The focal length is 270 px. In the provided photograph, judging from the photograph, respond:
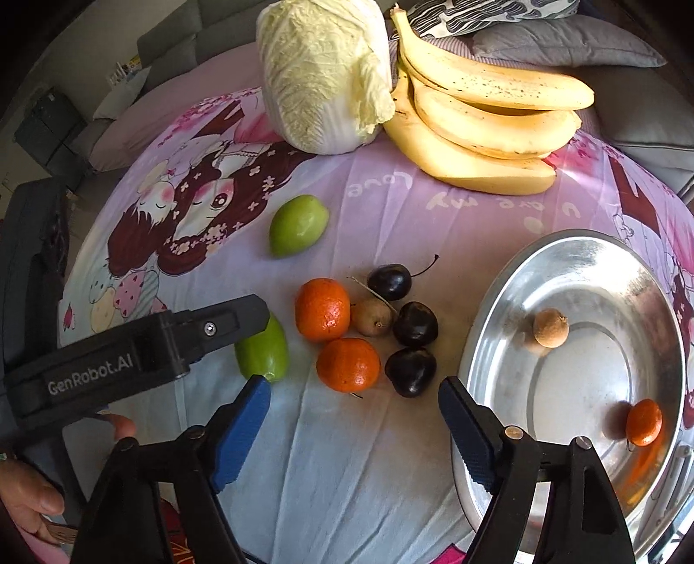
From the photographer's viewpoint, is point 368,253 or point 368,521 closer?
point 368,521

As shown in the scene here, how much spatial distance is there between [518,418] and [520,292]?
83 millimetres

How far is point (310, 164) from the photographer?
23.7 cm

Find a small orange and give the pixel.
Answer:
(644, 422)

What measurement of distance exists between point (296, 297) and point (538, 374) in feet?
0.557

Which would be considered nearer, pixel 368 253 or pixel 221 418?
pixel 221 418

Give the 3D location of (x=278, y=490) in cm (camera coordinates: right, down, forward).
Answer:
(-5.1, 12.8, 14.8)

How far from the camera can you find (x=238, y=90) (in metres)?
0.370

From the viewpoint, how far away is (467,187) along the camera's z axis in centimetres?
19.4

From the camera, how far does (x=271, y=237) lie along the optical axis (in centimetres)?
19.0

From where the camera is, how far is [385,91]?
0.434 ft

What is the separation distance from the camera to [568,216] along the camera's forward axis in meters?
0.171

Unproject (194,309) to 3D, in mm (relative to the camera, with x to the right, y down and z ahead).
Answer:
(-140, 3, 207)

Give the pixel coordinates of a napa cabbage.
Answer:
(323, 74)

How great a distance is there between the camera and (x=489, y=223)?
183mm

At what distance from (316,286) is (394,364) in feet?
0.216

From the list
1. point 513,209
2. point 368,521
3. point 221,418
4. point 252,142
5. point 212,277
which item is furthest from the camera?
point 252,142

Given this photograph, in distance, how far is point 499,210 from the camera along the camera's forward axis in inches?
7.29

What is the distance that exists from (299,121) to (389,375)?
8.21 inches

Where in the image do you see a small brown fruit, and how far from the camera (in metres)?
(372, 317), 0.160 metres

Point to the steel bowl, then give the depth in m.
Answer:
(499,369), 0.149 m
